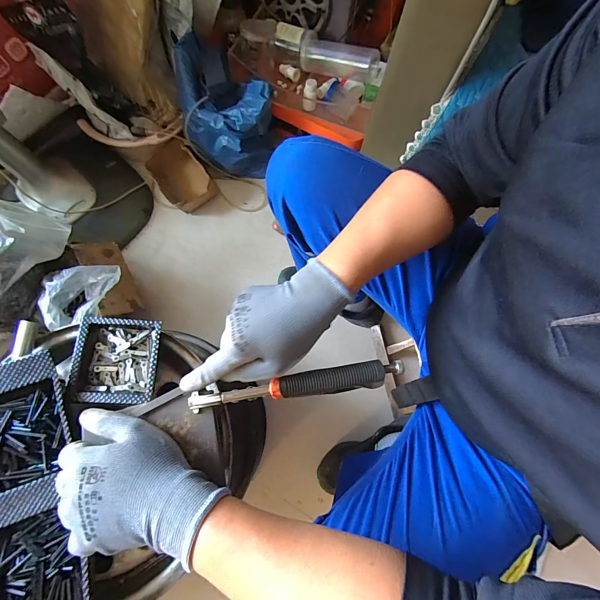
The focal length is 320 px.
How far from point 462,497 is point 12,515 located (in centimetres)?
50.8

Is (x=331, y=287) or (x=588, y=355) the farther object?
(x=331, y=287)

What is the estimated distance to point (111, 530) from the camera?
25.9 cm

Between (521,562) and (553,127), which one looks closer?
(553,127)

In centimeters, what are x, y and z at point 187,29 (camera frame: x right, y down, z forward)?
(-25.6, -61.4, 71.6)

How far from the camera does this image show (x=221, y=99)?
748 millimetres

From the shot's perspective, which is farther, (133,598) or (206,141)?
(206,141)

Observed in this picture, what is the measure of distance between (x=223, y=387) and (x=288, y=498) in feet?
1.753

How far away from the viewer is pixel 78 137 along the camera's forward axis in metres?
0.811

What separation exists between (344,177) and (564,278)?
27.2cm

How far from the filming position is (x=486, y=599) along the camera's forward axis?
0.201 meters

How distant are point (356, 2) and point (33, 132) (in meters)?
0.792

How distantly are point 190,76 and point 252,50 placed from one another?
0.154 m

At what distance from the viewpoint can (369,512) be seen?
0.368m

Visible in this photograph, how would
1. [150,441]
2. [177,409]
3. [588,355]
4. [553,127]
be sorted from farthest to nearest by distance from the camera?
[177,409] → [150,441] → [553,127] → [588,355]

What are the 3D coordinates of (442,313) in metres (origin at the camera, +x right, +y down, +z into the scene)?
(0.160, 0.016, 0.354)

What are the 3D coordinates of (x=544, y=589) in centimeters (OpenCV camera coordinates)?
(14.8, 17.5, 19.1)

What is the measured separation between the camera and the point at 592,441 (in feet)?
0.569

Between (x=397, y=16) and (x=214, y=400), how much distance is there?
0.922 m

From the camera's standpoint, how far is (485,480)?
366 mm

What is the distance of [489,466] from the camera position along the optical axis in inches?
14.83

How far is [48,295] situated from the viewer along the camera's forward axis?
0.571 metres

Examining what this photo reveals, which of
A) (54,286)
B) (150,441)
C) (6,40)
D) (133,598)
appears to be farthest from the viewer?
(6,40)
